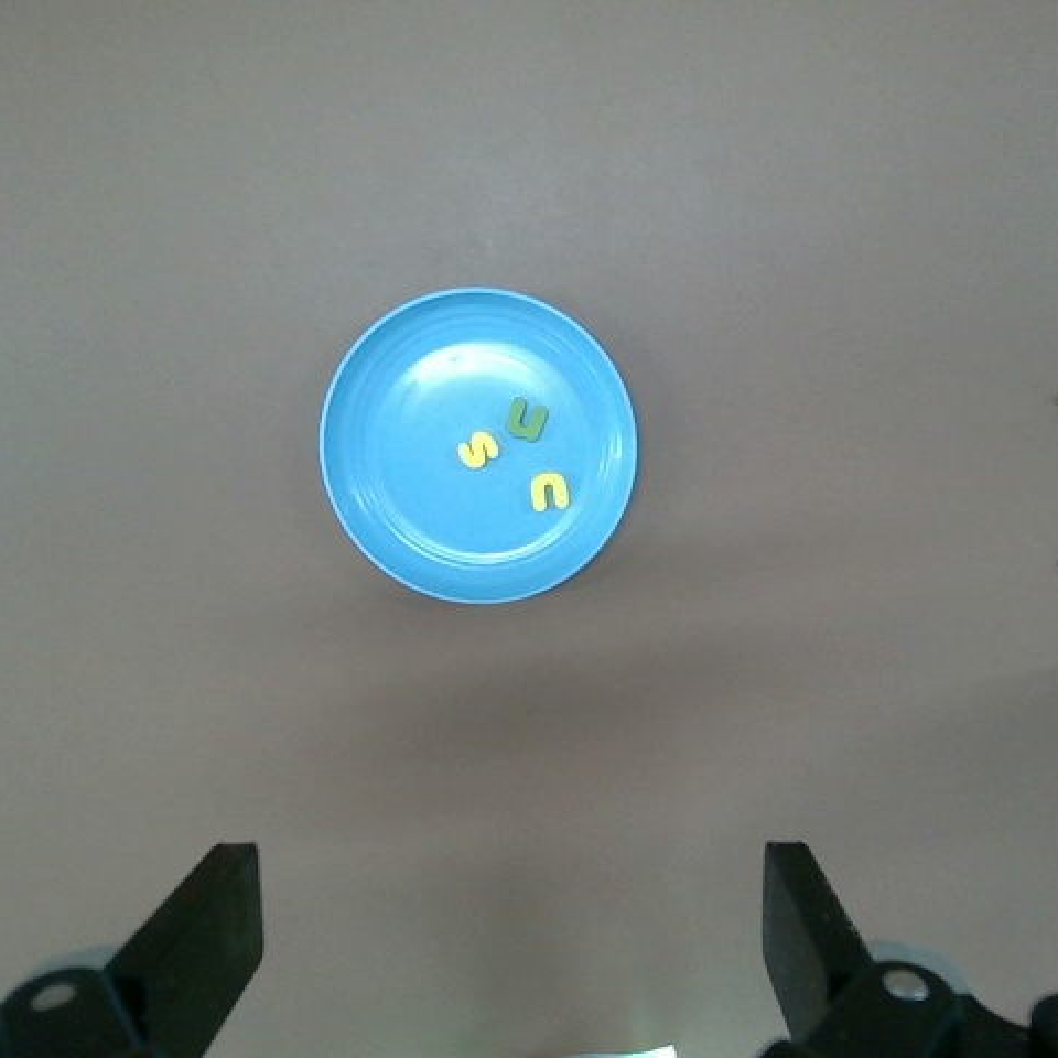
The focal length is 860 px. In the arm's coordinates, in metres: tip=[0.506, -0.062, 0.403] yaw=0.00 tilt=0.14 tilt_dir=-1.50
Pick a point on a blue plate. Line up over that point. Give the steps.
Blue plate: pixel (375, 519)
Spot straight below the gripper: (546, 495)
Error right in the picture: about -0.110 m
Error up in the picture: about -0.011 m
Picture right, in the arm's axes = (cos(yaw), sin(yaw)) = (cos(0.00), sin(0.00)) = (1.000, 0.000)
Picture up, in the arm's axes = (-sin(yaw), cos(yaw)) = (0.000, 1.000)
Move = error right * picture right + error up * picture up = -0.110 * (1.000, 0.000) + (-0.011) * (0.000, 1.000) = (-0.110, -0.011) m
Target = tip + move = (0.506, -0.062) + (-0.110, -0.011) = (0.396, -0.073) m
Length of the move = sqrt((-0.110)^2 + (-0.011)^2) = 0.111 m
Lined up before the move (within 0.02 m)? 0.111 >= 0.02, so no
